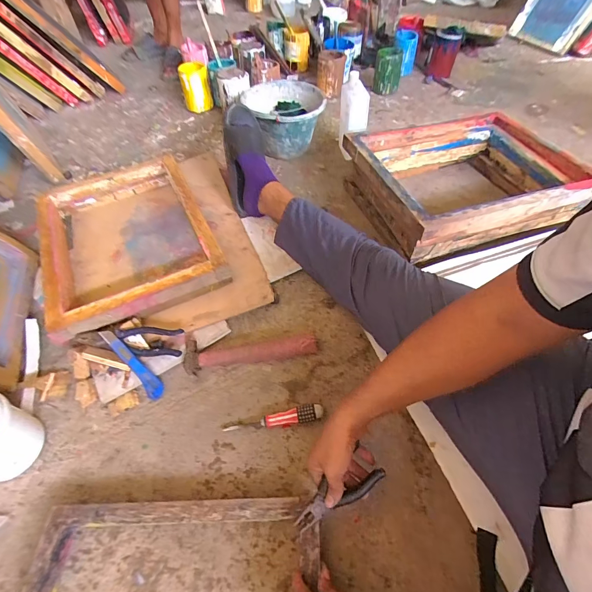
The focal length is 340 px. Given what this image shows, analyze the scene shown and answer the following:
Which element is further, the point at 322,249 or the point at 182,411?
the point at 322,249

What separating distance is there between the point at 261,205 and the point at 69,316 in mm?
482

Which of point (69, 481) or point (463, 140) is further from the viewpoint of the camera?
point (463, 140)

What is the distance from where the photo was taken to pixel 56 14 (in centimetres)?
134.7

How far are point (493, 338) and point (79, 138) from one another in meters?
1.32

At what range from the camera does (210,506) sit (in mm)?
510

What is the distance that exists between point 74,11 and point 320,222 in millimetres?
1526

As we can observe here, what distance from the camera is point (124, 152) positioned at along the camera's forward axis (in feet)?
3.55

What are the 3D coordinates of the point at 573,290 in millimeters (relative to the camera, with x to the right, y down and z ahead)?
(232, -5, 285)

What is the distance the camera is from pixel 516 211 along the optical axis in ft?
2.33

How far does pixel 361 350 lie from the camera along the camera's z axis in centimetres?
68.8

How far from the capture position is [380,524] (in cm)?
52.4

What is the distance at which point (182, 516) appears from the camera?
503 mm

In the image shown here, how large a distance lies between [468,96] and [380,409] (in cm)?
125.3

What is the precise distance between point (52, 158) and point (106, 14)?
84.8cm

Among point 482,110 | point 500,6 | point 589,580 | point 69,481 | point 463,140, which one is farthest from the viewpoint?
point 500,6

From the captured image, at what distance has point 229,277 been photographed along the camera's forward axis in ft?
2.46

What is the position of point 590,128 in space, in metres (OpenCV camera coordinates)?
(0.884, -0.503, 1.025)

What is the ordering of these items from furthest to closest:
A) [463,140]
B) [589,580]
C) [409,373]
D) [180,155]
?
[180,155] > [463,140] > [409,373] > [589,580]

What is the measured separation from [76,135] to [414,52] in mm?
1191

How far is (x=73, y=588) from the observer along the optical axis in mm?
483

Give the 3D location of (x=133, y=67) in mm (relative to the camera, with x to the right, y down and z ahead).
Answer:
(-662, -930, 1389)
